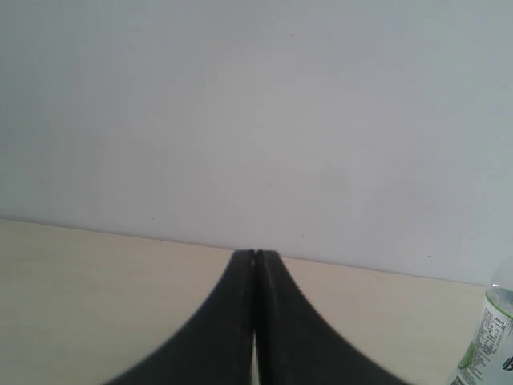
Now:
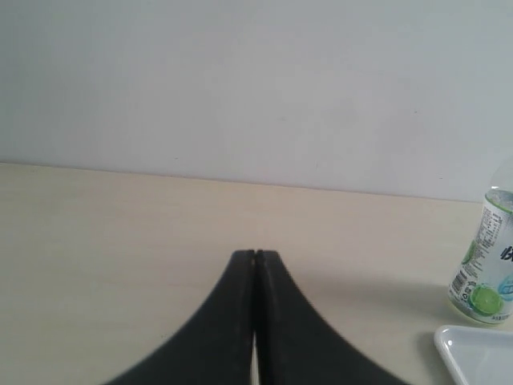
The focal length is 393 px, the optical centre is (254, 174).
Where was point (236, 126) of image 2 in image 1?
[219, 188]
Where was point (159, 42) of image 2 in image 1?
[145, 98]
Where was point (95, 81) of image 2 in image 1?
[72, 132]
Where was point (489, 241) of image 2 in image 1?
[490, 347]
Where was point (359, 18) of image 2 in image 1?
[353, 91]
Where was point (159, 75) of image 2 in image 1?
[141, 131]
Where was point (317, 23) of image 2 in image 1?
[310, 93]
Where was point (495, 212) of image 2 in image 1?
[498, 317]
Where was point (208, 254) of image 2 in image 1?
hidden
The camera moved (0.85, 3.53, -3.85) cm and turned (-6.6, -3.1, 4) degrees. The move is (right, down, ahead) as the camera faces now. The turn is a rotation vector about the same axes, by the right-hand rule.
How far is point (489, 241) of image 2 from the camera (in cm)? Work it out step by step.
Same point in image 1: (490, 347)
Lens distortion: small
With the camera's turn undone = (490, 347) rotated by (6.6, 3.1, -4) degrees = (519, 283)
Shift in y = 283 - 241 = 42 px
Pixels from centre = 283 - 174 = 109 px
Depth = (focal length * move down - pixels from centre * move ahead) / shift = (393 * 3.53 - 109 * (-3.85)) / 42 = (1387.29 - (-419.65)) / 42 = 1806.94 / 42 = 43.0 cm
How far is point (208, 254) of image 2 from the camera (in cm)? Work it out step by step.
Same point in image 1: hidden, so can't triangulate
Estimated depth: about 49.8 cm
